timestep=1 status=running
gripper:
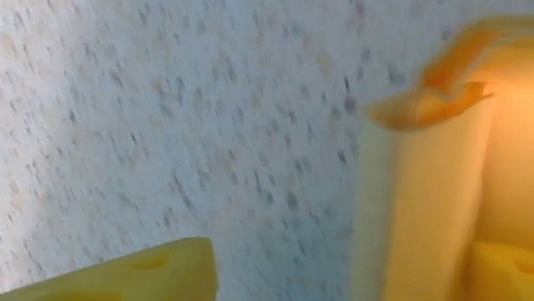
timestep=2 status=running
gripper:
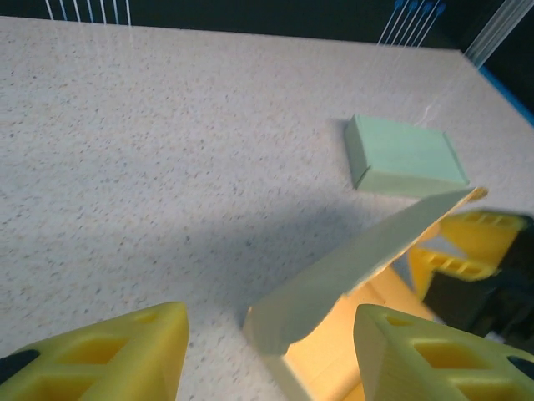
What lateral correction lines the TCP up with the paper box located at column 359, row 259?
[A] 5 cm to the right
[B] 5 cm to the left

A

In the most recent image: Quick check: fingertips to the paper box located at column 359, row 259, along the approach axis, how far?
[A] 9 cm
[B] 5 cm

A

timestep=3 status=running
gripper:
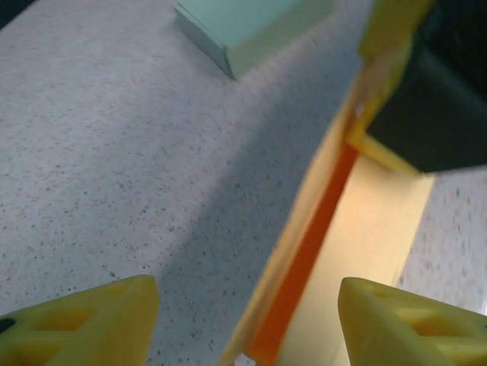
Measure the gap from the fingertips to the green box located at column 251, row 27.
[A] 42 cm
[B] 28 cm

B

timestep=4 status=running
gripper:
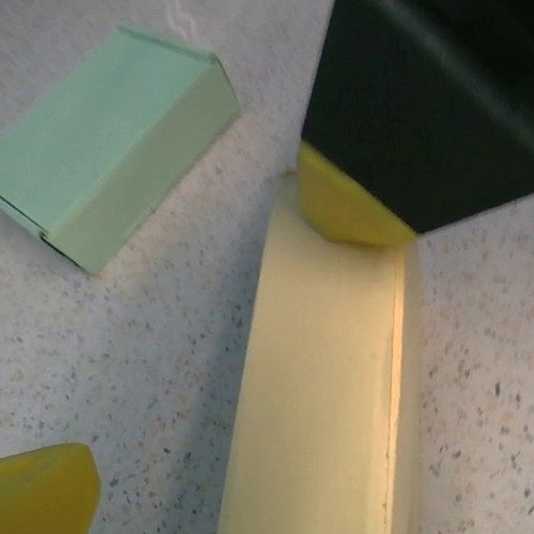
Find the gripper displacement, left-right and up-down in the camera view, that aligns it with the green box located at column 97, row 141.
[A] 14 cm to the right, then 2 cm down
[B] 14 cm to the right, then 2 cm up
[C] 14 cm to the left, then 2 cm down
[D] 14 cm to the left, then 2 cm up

D

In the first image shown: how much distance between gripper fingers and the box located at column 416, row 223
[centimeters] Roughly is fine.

2 cm

